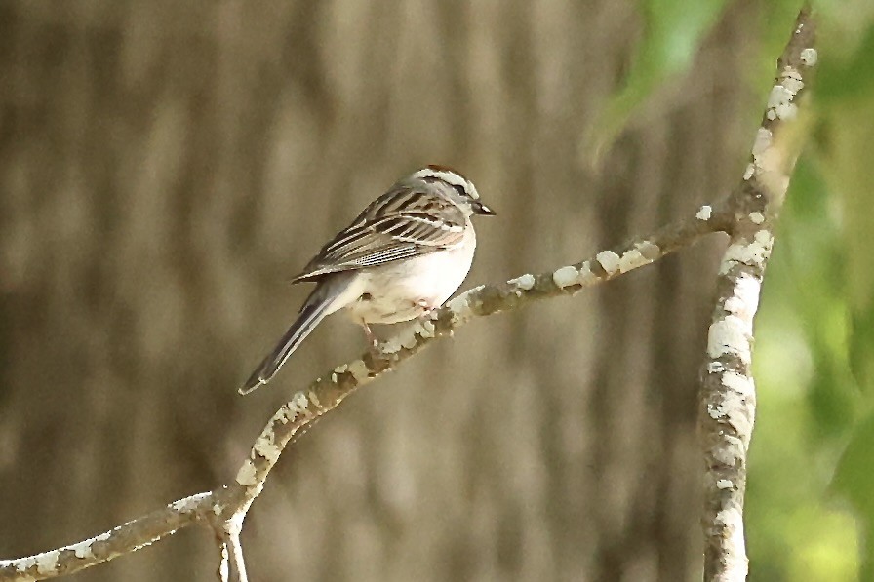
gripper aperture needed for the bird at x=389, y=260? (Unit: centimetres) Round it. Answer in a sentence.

Measured across, the bird at x=389, y=260 comes to 5 centimetres.

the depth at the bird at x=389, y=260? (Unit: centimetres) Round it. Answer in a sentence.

Along the camera's viewing axis, the bird at x=389, y=260 is 73 centimetres out.

